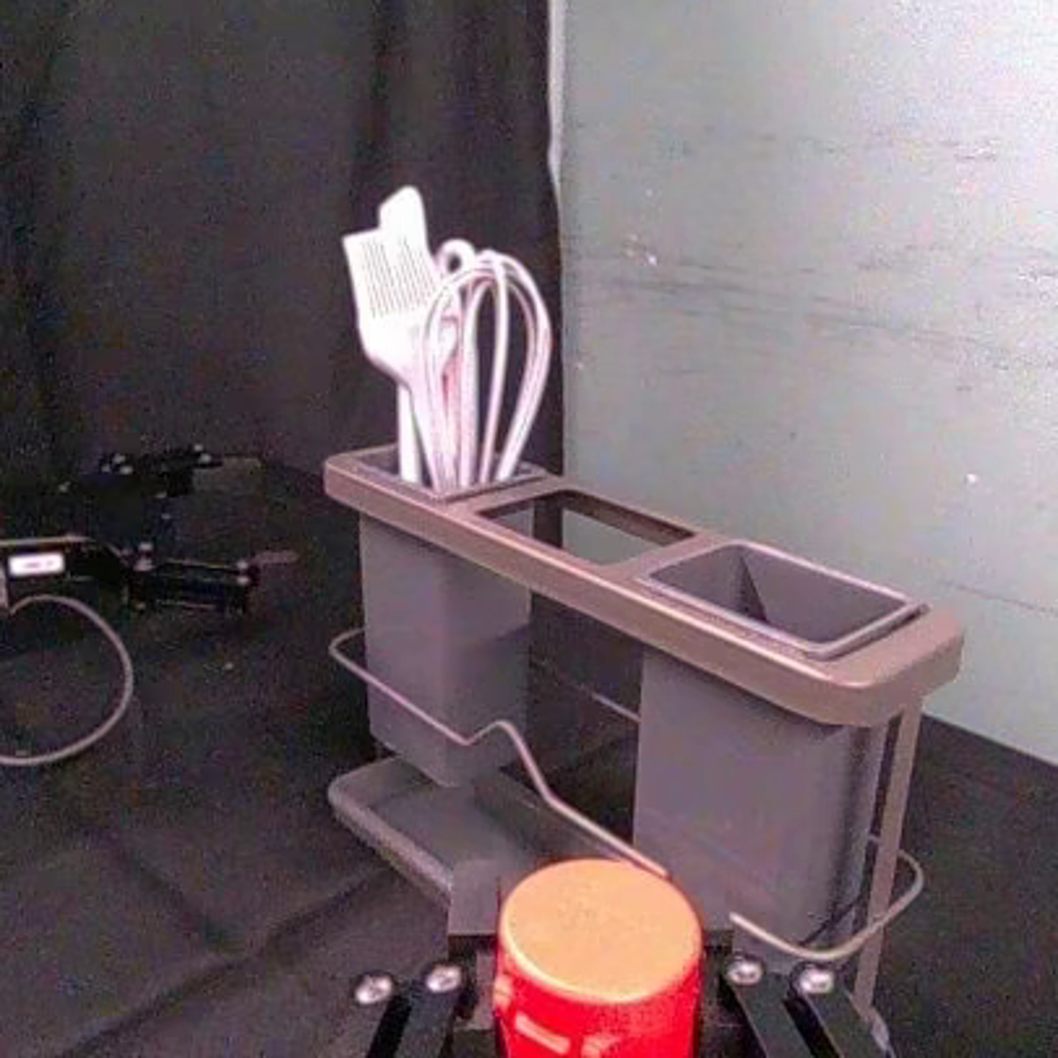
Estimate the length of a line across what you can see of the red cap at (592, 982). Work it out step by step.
Real size ≈ 2.6 cm
Endpoints: (493, 982), (702, 982)
Size in pixels = 702 - 493 = 209 px
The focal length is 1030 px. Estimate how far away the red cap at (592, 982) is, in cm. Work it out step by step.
Distance from the camera = focal length × real size / size in pixels = 1030 × 2.6 / 209 = 12.8 cm
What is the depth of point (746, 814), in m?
0.282
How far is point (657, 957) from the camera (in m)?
0.126
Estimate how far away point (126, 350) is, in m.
0.885
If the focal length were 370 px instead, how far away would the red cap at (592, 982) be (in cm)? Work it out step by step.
Distance from the camera = focal length × real size / size in pixels = 370 × 2.6 / 209 = 4.6 cm
